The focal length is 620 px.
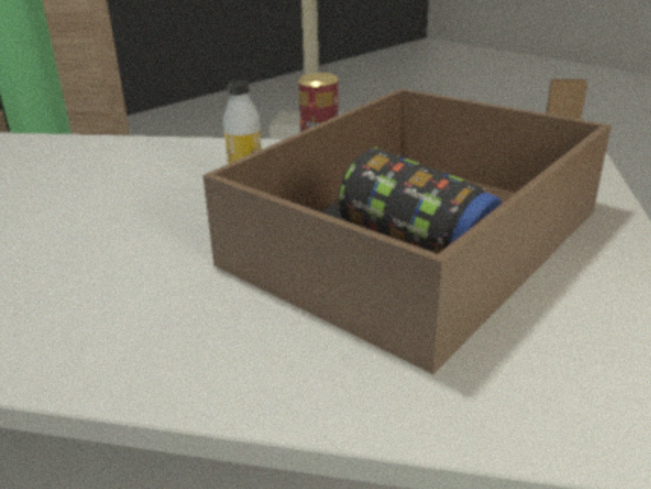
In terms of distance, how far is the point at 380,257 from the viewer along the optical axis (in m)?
0.562

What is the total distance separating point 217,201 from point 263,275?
0.098m

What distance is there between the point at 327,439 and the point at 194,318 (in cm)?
21.4

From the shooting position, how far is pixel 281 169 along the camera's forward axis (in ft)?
2.546

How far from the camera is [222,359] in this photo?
23.56 inches

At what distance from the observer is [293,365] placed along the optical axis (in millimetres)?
591

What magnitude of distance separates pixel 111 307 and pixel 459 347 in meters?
0.370

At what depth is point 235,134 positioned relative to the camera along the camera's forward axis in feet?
2.811

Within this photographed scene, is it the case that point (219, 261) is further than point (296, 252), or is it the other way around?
point (219, 261)

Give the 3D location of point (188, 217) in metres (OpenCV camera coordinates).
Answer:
(-0.191, -0.037, 0.855)

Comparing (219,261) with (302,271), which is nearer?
(302,271)

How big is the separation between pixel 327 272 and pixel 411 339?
10.4 cm

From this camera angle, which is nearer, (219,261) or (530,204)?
(530,204)

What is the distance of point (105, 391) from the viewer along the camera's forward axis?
1.840 ft

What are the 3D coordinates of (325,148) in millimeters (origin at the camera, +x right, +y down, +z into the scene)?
(0, -130, 834)

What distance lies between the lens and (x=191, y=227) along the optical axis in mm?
831

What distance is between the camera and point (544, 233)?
707 mm
